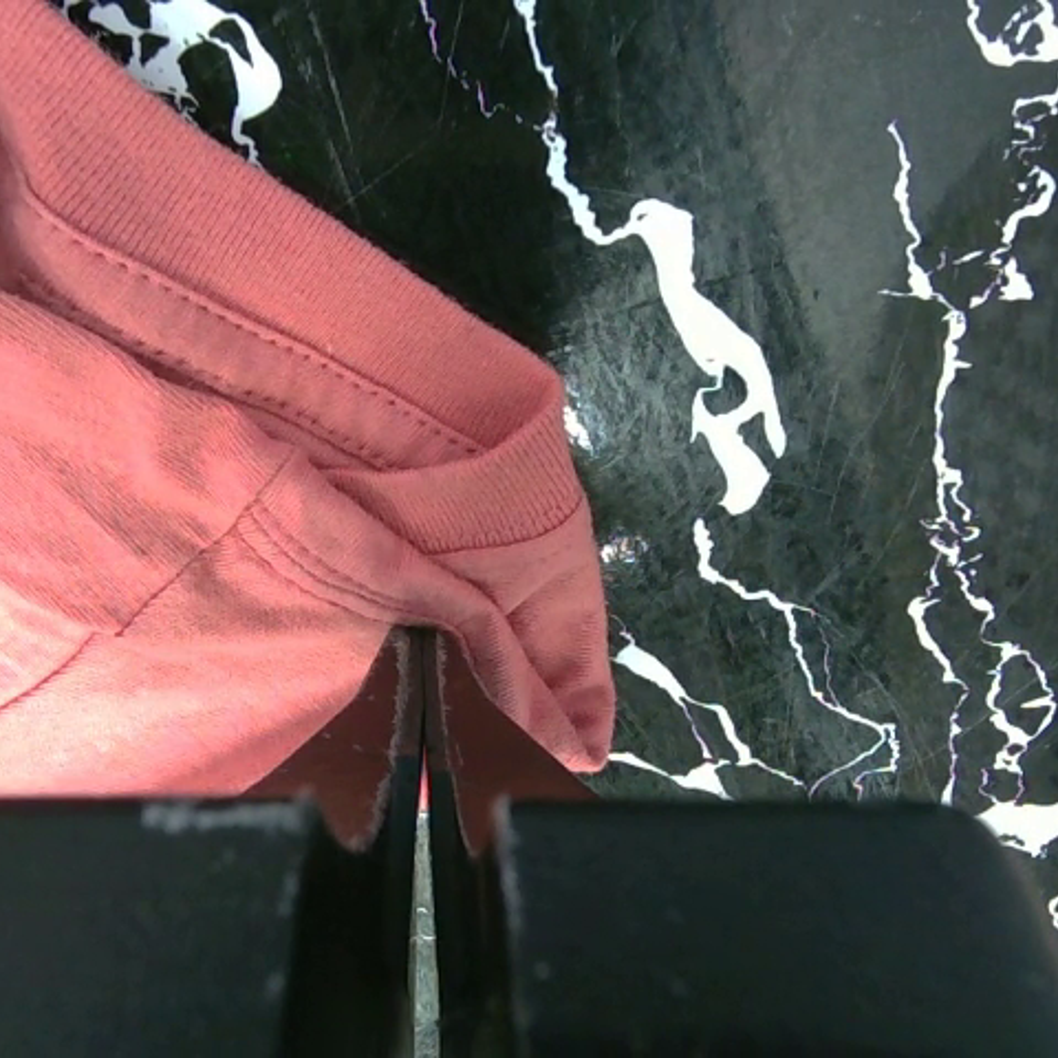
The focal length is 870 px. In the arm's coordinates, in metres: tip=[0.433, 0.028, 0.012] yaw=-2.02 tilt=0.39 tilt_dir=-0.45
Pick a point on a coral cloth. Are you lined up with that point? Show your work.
Coral cloth: at (102, 463)
Going straight down, the gripper lands at: (422, 639)
Gap right in the picture: about -0.043 m
Gap up in the picture: about 0.040 m
Picture right, in the arm's axes = (cos(yaw), sin(yaw)) = (cos(-2.02), sin(-2.02)) = (-0.434, -0.901)
Picture up, in the arm's axes = (-sin(yaw), cos(yaw)) = (0.901, -0.434)
Move = gap right * picture right + gap up * picture up = -0.043 * (-0.434, -0.901) + 0.040 * (0.901, -0.434) = (0.055, 0.021) m
Target = tip + move = (0.433, 0.028) + (0.055, 0.021) = (0.488, 0.049) m
Distance to move = sqrt(0.055^2 + 0.021^2) = 0.059 m
Lined up (within 0.02 m)? 0.059 >= 0.02, so no
